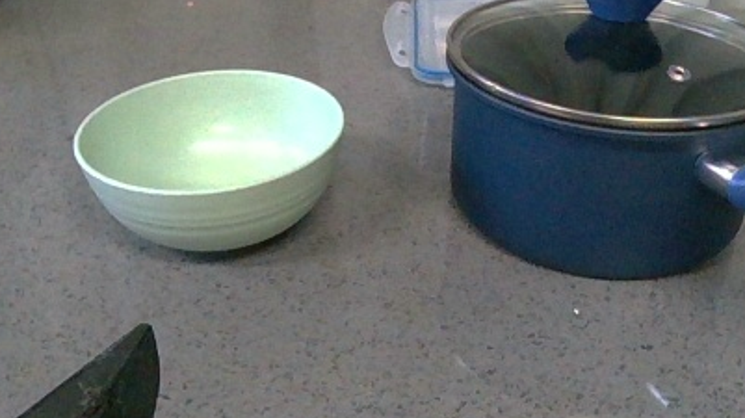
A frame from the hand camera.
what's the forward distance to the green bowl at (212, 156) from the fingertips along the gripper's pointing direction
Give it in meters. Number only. 0.299
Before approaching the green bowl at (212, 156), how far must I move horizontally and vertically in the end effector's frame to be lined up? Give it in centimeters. 10.9 left, then 13.2 down
